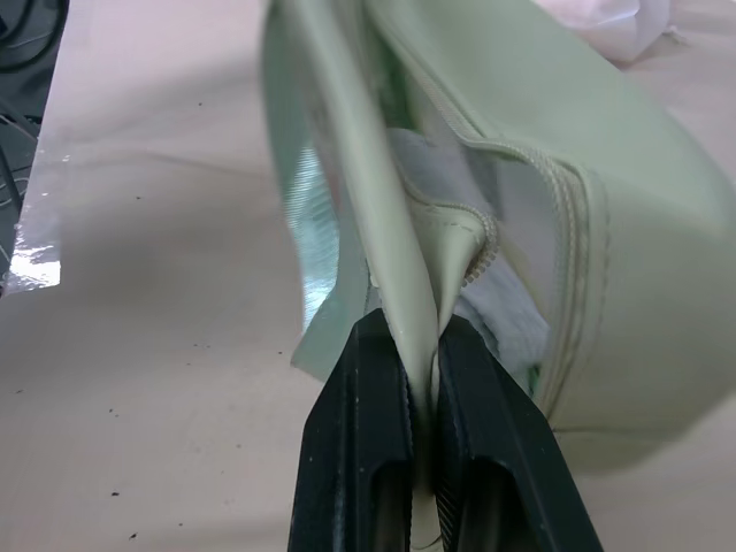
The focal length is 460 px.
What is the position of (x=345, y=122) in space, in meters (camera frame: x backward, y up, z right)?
(-0.089, 0.030, -0.003)

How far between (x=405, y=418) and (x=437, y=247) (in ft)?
0.114

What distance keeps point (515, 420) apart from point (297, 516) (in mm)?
32

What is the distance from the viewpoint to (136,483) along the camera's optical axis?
18.4 cm

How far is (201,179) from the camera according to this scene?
313mm

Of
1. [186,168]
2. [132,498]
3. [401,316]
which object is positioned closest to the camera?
[401,316]

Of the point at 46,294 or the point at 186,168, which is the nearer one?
the point at 46,294

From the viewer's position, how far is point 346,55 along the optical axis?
0.320ft

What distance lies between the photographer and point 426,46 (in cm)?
11.9

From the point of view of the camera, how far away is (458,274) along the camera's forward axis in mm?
80

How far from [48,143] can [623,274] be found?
0.407 m

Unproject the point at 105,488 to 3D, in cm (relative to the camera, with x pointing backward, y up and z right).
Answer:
(-18.3, -8.7, -10.5)

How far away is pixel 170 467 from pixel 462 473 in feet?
0.551

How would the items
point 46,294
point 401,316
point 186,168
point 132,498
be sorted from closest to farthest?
1. point 401,316
2. point 132,498
3. point 46,294
4. point 186,168

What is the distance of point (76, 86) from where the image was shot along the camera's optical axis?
0.400 meters

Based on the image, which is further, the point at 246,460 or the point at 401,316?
the point at 246,460

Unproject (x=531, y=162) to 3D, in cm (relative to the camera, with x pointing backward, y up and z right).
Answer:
(-8.0, 2.0, 3.0)

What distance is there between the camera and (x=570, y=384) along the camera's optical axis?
3.10 inches

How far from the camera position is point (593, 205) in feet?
0.239

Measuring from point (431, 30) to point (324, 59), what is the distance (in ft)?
0.134

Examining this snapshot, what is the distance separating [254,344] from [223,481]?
6.4 centimetres

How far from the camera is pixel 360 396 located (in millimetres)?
63
